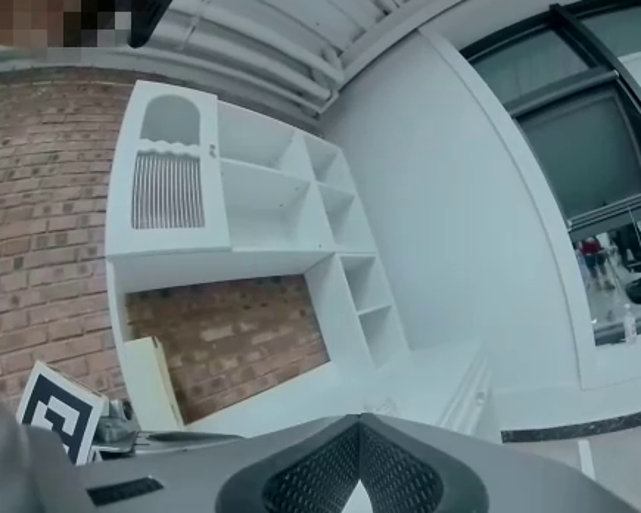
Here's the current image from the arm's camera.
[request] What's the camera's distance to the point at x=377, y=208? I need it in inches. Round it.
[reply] I'd say 53 in.
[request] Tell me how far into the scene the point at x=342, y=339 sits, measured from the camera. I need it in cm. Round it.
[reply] Roughly 83 cm from the viewpoint.
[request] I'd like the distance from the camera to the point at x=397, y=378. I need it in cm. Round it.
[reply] Roughly 63 cm.
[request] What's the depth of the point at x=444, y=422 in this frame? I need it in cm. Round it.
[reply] About 31 cm.
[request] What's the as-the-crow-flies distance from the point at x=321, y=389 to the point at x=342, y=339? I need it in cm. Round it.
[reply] That's roughly 21 cm.
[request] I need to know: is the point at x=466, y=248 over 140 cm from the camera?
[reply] No.
